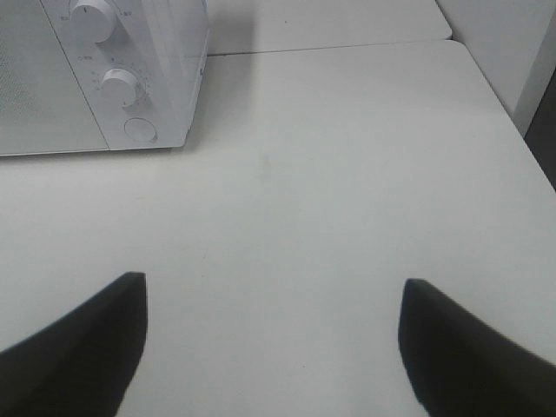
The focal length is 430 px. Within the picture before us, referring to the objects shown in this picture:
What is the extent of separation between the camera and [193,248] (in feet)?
1.450

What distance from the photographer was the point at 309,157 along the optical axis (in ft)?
1.714

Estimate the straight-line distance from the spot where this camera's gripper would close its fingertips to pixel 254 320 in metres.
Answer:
0.275

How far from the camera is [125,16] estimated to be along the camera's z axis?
414mm

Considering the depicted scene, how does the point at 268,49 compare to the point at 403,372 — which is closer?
the point at 403,372

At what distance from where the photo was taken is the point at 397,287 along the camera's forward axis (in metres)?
0.394

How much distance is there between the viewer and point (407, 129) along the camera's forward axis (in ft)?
1.783

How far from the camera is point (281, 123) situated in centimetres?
57.1

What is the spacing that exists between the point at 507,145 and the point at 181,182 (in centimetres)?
38.4

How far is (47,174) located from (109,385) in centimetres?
51.2

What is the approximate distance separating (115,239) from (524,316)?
0.392m

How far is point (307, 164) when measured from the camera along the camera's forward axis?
0.514 metres

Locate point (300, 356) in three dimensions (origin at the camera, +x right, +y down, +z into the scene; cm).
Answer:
(1.8, 13.4, 35.7)

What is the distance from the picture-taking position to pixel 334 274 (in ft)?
1.336

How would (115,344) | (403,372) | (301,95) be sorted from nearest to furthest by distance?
(115,344) < (403,372) < (301,95)

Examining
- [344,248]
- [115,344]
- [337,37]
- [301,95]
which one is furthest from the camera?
[337,37]

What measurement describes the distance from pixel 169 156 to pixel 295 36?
1.072 ft

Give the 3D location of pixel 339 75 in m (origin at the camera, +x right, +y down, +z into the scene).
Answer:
(0.089, -0.173, 0.638)

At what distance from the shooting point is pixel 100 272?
43.1cm

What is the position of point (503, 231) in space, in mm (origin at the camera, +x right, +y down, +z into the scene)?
(220, 38, 428)

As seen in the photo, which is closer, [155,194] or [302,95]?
[155,194]

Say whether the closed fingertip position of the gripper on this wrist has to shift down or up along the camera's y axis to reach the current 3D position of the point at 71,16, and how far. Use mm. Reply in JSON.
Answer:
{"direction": "up", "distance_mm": 192}

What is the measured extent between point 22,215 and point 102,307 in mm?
472

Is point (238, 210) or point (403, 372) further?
point (238, 210)

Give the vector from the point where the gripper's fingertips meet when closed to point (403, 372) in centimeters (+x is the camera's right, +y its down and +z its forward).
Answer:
(9.8, 10.9, 22.1)

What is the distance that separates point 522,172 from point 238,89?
38.2 centimetres

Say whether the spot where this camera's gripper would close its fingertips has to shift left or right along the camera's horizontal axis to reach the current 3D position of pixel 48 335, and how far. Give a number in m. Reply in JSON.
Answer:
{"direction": "left", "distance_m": 0.043}
